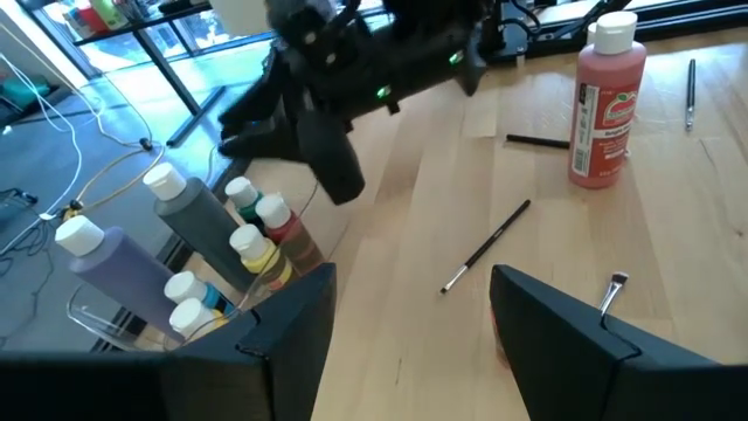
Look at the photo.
how much to nudge the hand left or right for the red paint bottle at 286,232
Answer in m. Positive means right.
Answer:
-0.100
tool tip to the white cap at 78,235, distance please
Answer in m.
Answer:
0.321
In the direction the fingers point, how far is the red paint bottle at 286,232 ahead of the jaws, in m?
Answer:
0.245
